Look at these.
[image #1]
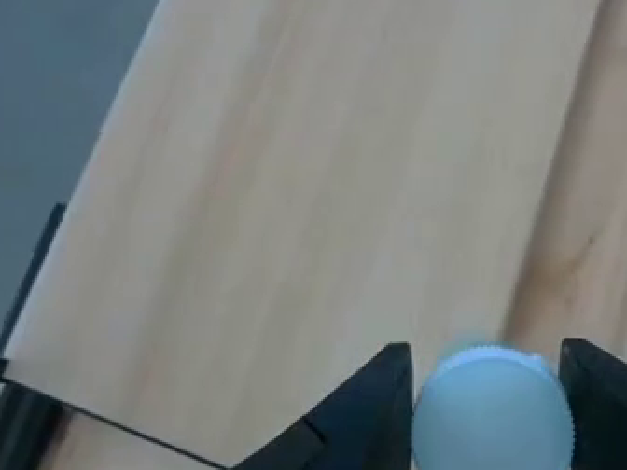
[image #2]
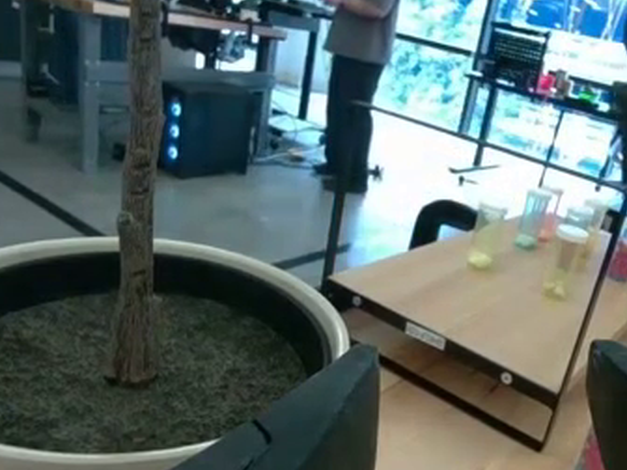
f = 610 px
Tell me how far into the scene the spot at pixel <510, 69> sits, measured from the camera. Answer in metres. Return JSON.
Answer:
{"estimate_m": 4.030}
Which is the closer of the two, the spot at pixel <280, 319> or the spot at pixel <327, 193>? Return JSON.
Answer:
{"estimate": "spot at pixel <280, 319>"}
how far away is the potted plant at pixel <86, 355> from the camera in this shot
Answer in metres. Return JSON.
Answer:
{"estimate_m": 0.207}
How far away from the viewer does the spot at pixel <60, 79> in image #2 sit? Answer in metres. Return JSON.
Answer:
{"estimate_m": 3.657}
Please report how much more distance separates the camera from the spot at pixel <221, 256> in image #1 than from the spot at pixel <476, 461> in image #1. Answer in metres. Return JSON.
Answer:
{"estimate_m": 0.168}
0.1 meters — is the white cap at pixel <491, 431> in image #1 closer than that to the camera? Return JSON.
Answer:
{"estimate": true}
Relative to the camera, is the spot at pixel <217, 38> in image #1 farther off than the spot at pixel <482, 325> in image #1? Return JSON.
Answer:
{"estimate": true}
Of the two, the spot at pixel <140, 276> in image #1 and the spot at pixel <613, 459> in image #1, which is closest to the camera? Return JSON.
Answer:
{"estimate": "spot at pixel <613, 459> in image #1"}
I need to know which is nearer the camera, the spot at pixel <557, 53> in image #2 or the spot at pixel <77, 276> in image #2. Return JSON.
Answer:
{"estimate": "spot at pixel <77, 276> in image #2"}
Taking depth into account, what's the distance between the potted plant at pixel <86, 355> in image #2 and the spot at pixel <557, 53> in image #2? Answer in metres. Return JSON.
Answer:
{"estimate_m": 4.196}
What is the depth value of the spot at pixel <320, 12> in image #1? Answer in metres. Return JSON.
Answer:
{"estimate_m": 0.271}
